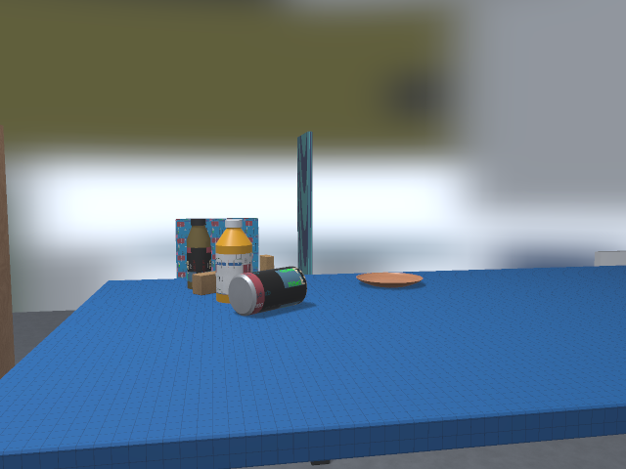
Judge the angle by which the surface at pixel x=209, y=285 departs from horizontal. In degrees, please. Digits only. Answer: 90
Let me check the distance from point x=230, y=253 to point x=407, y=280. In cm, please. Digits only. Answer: 40.8
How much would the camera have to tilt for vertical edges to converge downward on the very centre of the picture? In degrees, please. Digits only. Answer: 85
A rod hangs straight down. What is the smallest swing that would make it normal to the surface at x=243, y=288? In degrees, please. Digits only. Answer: 90
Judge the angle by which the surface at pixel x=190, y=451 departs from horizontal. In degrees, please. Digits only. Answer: 90
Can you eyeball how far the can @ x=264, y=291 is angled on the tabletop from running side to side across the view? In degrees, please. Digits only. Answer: 48
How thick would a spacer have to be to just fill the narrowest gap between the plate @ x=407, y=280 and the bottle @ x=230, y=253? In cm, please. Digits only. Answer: 23.4
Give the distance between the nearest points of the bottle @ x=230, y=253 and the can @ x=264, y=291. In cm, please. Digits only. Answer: 4.1
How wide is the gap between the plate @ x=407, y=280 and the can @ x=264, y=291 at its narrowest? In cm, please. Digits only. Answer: 20.2
